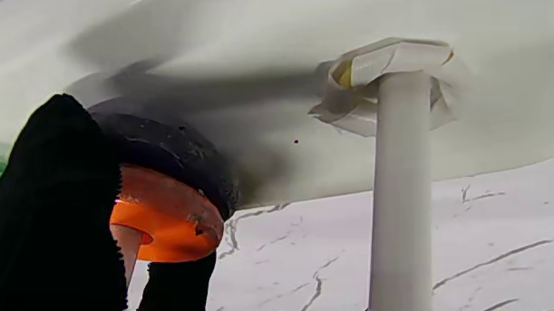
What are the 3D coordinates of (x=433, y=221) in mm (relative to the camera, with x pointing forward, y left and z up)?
(230, -71, -31)

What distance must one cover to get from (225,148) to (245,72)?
0.029 meters

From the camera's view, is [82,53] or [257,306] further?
[257,306]

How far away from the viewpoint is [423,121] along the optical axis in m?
0.098

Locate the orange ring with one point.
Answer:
(169,215)

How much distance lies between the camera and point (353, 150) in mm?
124

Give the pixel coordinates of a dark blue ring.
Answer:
(173, 148)

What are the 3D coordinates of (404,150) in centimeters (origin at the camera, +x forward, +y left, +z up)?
(9.5, -2.4, 0.1)

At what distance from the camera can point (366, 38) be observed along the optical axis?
0.312 ft

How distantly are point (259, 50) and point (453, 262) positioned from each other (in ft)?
0.689

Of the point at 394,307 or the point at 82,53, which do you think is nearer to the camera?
the point at 394,307

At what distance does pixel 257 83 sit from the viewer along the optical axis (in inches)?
4.25

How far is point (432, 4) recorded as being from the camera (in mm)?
88

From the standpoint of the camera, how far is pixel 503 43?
93mm

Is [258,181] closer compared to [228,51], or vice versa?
[228,51]

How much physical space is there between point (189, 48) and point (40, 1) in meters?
0.045

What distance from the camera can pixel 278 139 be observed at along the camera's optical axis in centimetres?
12.4

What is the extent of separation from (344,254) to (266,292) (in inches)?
4.07

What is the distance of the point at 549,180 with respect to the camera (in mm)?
192
